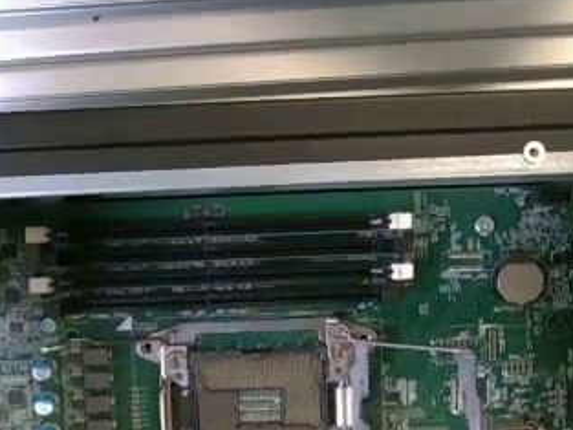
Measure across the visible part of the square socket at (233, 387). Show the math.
Actual size ≈ 8.9 cm
Endpoints: (159, 390), (367, 384)
Apparent size = √((367 − 159)² + (390 − 384)²) = 208 px
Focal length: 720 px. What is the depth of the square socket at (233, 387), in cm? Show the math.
Distance from the camera = focal length × actual size ÷ apparent size = 720 × 8.9 ÷ 208 = 30.8 cm
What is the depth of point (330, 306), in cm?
31.2
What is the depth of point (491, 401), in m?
0.316
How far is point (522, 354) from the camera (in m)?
0.315
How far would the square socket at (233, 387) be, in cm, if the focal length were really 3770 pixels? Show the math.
Distance from the camera = focal length × actual size ÷ apparent size = 3770 × 8.9 ÷ 208 = 161.3 cm
